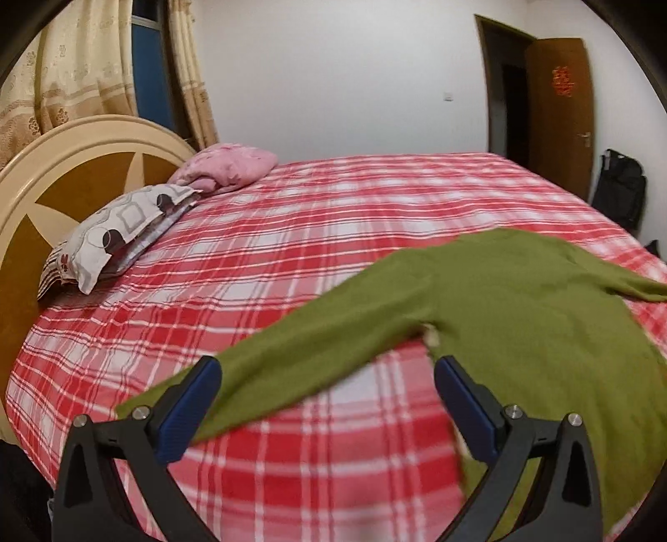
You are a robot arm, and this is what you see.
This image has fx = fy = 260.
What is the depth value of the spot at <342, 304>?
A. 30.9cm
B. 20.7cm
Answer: A
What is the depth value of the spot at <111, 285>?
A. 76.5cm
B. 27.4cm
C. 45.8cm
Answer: C
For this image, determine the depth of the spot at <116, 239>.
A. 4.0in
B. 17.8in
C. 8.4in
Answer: B
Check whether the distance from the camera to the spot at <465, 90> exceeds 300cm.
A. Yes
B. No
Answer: B
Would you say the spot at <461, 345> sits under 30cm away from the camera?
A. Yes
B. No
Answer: A
